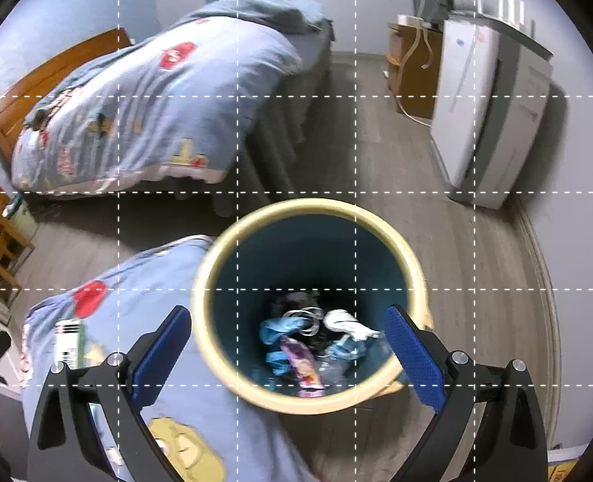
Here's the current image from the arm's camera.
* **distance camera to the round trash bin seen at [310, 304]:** 0.425 meters
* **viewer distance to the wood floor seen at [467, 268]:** 0.515 meters
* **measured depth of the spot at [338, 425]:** 0.350 meters
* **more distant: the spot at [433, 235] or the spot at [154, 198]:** The spot at [154, 198]
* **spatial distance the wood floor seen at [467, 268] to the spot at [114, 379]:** 0.688 meters
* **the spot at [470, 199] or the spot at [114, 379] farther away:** The spot at [470, 199]
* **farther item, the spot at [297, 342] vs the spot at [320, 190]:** The spot at [320, 190]
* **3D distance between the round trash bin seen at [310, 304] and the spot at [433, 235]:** 0.406 meters
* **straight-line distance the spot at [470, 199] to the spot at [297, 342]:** 0.692 meters
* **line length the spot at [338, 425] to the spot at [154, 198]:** 0.901 meters
